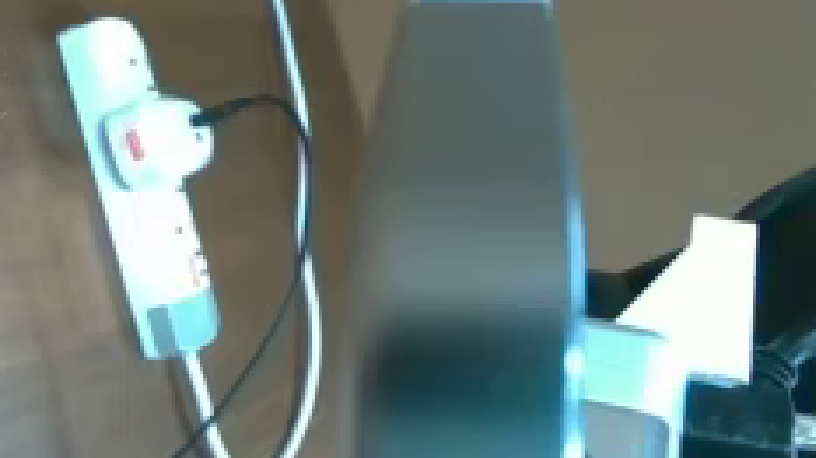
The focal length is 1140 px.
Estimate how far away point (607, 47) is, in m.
0.993
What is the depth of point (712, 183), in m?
0.969
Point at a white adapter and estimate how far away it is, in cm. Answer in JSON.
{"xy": [145, 141], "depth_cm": 63.8}
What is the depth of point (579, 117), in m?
1.002
